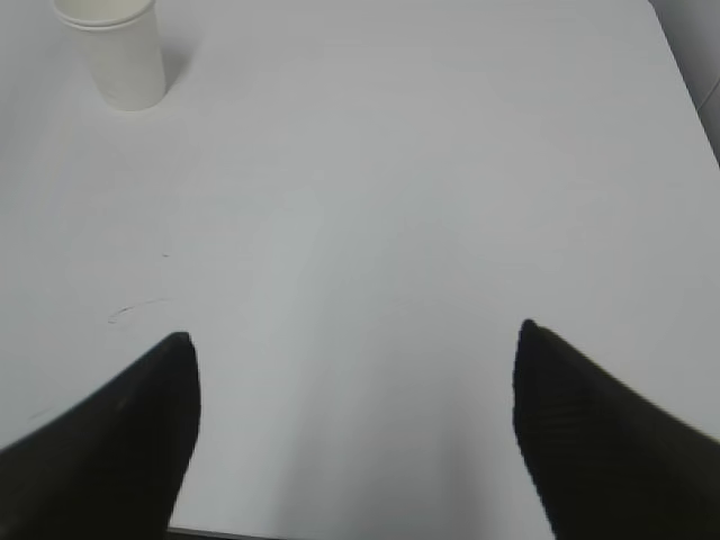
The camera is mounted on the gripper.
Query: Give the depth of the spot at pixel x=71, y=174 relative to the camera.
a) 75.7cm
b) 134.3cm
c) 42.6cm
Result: c
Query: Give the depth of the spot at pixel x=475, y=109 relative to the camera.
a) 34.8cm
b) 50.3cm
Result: b
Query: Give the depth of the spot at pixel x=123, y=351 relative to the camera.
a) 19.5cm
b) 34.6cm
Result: b
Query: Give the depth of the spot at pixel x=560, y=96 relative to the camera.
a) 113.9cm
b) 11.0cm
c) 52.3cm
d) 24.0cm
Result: c
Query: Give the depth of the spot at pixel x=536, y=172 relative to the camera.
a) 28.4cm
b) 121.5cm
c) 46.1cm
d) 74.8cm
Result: c
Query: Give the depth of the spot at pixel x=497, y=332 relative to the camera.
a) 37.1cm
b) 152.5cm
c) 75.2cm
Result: a
